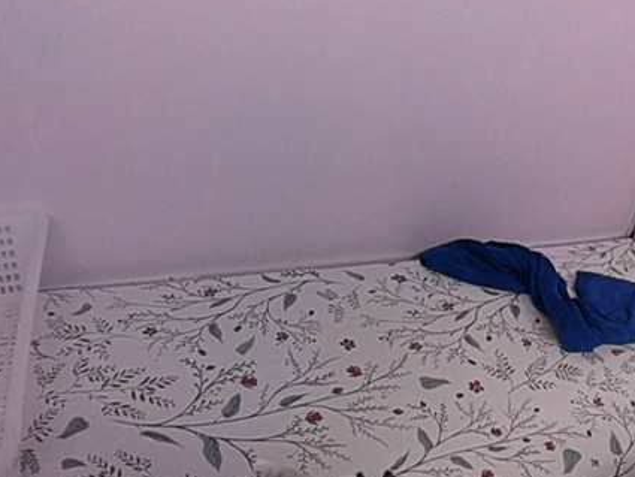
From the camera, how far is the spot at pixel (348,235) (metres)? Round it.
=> 0.67m
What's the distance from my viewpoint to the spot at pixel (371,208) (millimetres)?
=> 657mm
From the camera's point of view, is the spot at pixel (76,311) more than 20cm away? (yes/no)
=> Yes
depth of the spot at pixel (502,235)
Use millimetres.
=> 749mm
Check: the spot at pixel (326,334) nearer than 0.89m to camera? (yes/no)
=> Yes
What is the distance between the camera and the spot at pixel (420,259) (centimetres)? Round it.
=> 69cm
